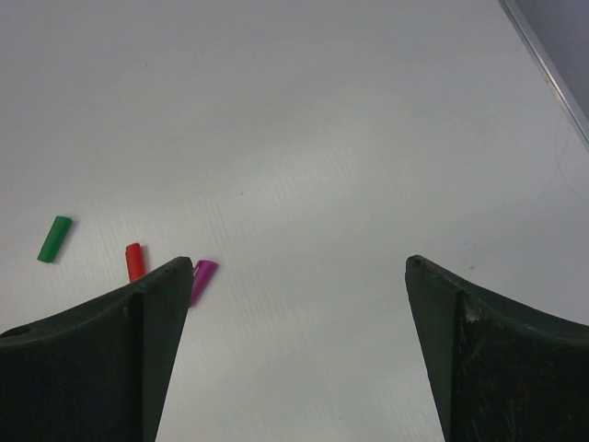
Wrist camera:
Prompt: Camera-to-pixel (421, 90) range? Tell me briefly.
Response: It's about 32.8 centimetres away.

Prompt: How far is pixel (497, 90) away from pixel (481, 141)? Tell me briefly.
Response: Somewhere around 5.3 centimetres.

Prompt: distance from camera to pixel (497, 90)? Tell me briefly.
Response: Around 32.4 centimetres.

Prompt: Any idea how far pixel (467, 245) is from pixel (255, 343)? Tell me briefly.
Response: That's roughly 19.0 centimetres.

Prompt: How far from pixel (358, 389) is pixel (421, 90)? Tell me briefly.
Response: They're about 26.3 centimetres apart.

